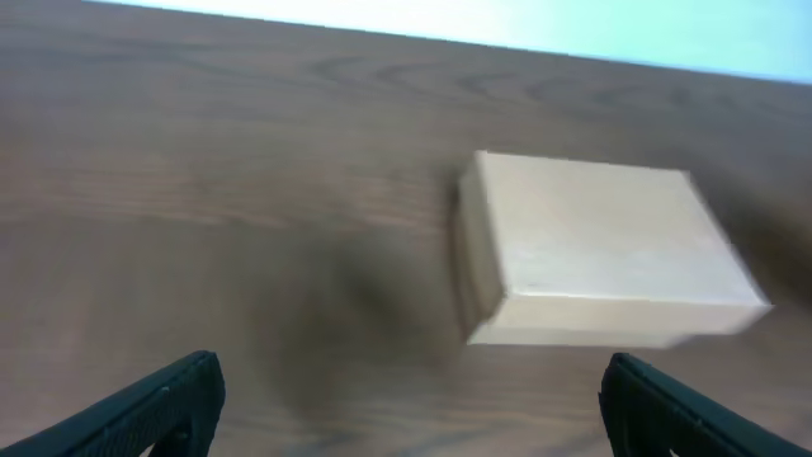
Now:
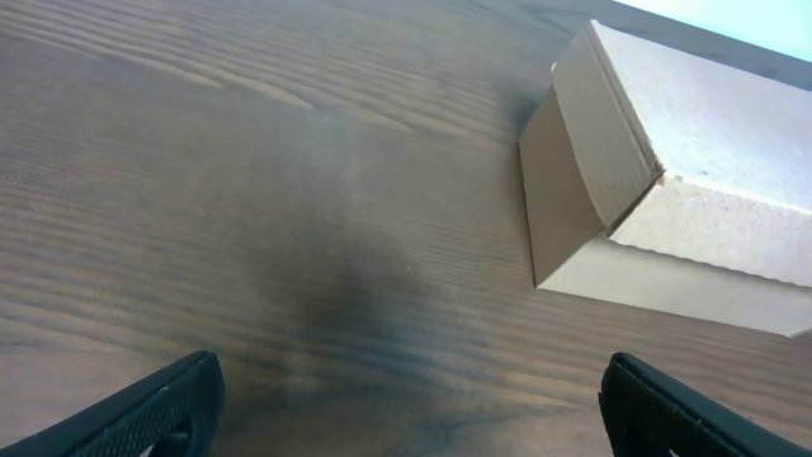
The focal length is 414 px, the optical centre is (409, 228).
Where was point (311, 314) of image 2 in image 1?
[312, 390]
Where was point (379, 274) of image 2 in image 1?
[355, 353]
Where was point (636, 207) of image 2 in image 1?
[498, 310]
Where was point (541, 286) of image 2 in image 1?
[469, 343]
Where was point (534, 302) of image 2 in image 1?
[466, 354]
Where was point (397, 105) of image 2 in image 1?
[358, 210]
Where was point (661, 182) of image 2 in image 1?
[505, 296]
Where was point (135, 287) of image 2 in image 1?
hidden
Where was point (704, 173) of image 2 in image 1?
[536, 285]
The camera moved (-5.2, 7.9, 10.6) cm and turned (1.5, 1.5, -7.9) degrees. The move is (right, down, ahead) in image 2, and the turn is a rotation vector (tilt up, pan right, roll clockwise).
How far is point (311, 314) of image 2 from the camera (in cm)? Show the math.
Match in image 1: (312, 390)
Lens distortion: small
Corrected for the turn = (312, 390) rotated by (-1.5, -1.5, 7.9) degrees = (277, 388)
Shift in y = 388 − 314 = 74 px
Pixels from centre = 388 − 228 = 160 px
Depth = (focal length × move down − pixels from centre × move ahead) ÷ shift = (414 × 7.9 − 160 × 10.6) ÷ 74 = (3270.6 − 1696) ÷ 74 = 1574.6 ÷ 74 = 21.3 cm
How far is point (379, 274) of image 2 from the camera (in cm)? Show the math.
Match in image 1: (355, 353)
Lens distortion: small
Corrected for the turn = (355, 353) rotated by (-1.5, -1.5, 7.9) degrees = (326, 356)
Shift in y = 356 − 274 = 82 px
Pixels from centre = 356 − 228 = 128 px
Depth = (focal length × move down − pixels from centre × move ahead) ÷ shift = (414 × 7.9 − 128 × 10.6) ÷ 82 = (3270.6 − 1356.8) ÷ 82 = 1913.8 ÷ 82 = 23.3 cm
